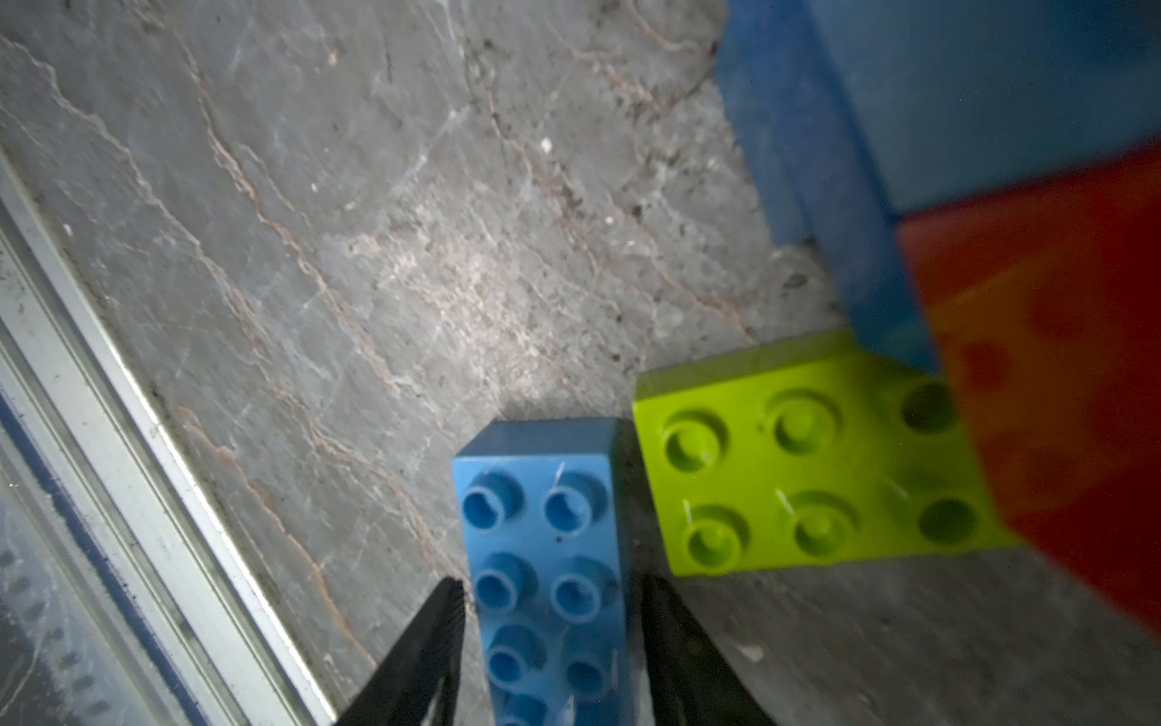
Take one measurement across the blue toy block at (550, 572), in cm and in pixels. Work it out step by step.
True size: about 3.2 cm
Opposite edges: (471, 574), (629, 571)
Apparent size = sqrt((629 - 471)^2 + (574 - 571)^2) = 158 px
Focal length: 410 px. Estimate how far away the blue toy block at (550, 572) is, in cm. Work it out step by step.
Distance = focal length * true size / apparent size = 410 * 3.2 / 158 = 8.3 cm
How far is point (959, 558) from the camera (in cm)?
7.9
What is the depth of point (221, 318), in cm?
11.2
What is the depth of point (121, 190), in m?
0.112
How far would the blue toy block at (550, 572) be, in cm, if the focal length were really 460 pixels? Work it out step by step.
Distance = focal length * true size / apparent size = 460 * 3.2 / 158 = 9.3 cm
